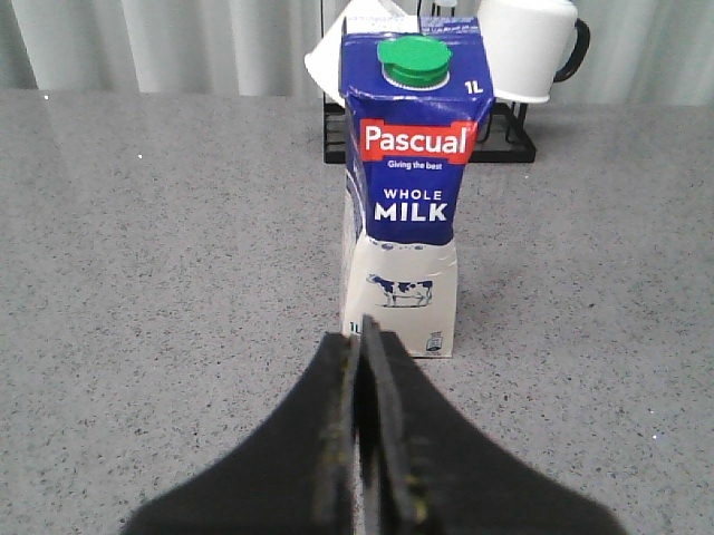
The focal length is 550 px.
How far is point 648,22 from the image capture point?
0.686m

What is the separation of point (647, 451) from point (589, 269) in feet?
0.550

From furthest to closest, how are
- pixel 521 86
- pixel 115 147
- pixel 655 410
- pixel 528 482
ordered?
pixel 115 147 → pixel 521 86 → pixel 655 410 → pixel 528 482

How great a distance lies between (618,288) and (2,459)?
0.430m

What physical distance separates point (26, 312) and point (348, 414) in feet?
1.302

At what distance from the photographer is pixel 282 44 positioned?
0.713 meters

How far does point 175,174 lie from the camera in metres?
0.561

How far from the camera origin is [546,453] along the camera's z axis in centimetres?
31.5

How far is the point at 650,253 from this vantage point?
1.539 feet

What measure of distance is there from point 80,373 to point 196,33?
1.646ft

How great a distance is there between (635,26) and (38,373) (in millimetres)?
743

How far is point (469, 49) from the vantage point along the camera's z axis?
0.276 m

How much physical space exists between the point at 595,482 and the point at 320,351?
262 millimetres

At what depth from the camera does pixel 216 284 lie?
0.426m

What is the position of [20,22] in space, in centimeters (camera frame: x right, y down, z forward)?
(-41.3, -26.9, 67.3)

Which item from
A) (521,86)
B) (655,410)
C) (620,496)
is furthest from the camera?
(521,86)

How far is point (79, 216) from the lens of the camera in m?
0.497

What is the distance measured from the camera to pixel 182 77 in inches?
28.98

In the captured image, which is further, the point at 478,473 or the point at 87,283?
the point at 87,283

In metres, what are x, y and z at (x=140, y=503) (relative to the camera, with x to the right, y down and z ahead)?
(-0.114, 0.136, 0.288)

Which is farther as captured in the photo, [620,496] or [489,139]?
[489,139]

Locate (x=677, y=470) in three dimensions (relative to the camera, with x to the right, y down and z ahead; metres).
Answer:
(0.179, 0.128, 0.308)

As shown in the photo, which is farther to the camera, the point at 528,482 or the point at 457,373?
the point at 457,373
